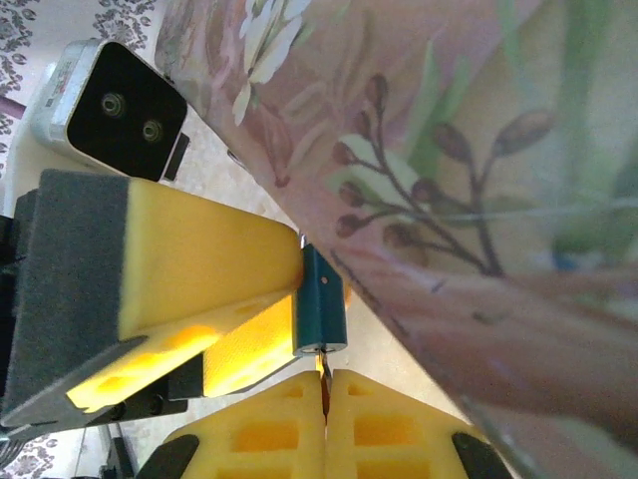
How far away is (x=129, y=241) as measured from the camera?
0.073 metres

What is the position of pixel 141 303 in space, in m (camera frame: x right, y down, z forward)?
(-0.032, 0.011, 0.069)

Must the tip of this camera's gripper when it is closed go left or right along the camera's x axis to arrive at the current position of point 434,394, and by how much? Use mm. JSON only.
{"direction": "right", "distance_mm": 37}

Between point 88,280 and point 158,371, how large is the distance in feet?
0.095

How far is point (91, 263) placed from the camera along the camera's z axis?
0.244 ft

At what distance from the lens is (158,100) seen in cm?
15.6

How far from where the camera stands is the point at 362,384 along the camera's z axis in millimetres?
82

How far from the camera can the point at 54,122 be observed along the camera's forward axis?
134 millimetres

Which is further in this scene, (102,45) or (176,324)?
(102,45)

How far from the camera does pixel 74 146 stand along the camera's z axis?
0.133 m

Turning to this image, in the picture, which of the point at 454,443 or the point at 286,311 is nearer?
the point at 454,443

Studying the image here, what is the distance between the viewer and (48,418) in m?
0.086

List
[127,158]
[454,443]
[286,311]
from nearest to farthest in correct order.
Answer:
[454,443], [286,311], [127,158]

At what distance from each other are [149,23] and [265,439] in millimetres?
686

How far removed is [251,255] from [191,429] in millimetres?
35

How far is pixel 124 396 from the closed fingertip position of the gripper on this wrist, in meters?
0.048

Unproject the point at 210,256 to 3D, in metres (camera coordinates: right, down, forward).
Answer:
(-0.022, 0.003, 0.079)

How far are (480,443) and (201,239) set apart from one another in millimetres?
61

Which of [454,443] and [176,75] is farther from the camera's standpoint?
[176,75]

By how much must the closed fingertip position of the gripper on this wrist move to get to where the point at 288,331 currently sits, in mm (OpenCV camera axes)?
(-10, -8, 27)

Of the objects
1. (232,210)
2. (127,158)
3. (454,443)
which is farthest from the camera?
(127,158)

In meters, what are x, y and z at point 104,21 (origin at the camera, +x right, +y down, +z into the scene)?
(-0.310, -0.321, 0.560)

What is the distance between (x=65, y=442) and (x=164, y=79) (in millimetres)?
663

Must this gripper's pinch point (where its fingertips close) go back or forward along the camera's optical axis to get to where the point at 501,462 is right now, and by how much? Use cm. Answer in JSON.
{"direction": "back", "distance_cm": 3.7}

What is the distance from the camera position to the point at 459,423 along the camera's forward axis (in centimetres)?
6.7

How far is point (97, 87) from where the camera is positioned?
136mm

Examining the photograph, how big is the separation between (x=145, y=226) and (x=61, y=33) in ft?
2.067
